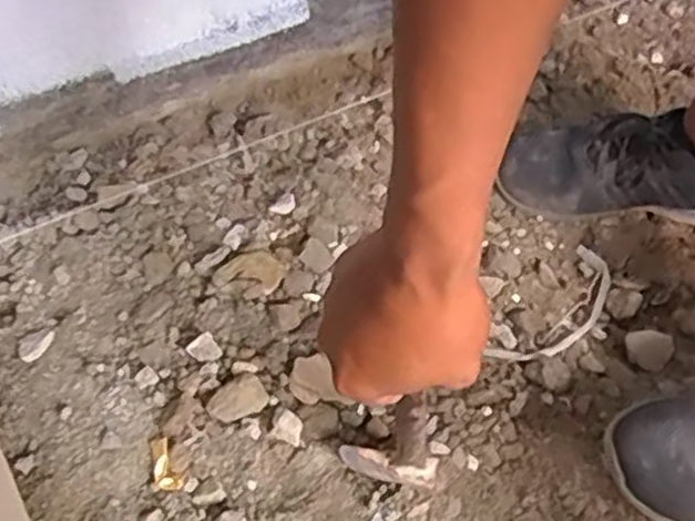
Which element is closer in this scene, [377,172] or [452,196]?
[452,196]

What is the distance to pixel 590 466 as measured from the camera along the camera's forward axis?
64.2cm

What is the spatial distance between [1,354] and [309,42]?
46.4 centimetres

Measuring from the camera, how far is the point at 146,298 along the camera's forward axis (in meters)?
0.71

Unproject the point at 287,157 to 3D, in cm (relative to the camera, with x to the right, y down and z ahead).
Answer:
(-6.3, -10.8, 83.1)

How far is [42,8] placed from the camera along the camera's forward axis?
68.5 cm

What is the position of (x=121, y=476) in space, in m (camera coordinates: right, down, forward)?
(-0.174, 0.166, 0.611)

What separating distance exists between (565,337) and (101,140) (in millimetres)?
499

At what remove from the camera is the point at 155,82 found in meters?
0.81

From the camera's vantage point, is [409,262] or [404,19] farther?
[409,262]

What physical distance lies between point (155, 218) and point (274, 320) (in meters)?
0.16

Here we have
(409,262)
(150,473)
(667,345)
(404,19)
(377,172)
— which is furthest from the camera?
(377,172)

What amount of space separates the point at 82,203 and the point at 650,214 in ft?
1.89

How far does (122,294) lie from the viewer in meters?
0.72

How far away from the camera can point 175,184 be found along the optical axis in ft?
2.56

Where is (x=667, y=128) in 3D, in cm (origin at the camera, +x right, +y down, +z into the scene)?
(30.7, -12.7, 75.9)

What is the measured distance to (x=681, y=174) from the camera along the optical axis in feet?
2.51

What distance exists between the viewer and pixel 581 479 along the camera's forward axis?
635 millimetres

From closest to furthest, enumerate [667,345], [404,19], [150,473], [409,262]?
[404,19], [409,262], [150,473], [667,345]

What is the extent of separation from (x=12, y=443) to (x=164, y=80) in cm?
38.8

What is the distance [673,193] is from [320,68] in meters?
0.41

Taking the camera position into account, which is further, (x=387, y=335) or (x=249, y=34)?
(x=249, y=34)

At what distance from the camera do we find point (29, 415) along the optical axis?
2.067 feet
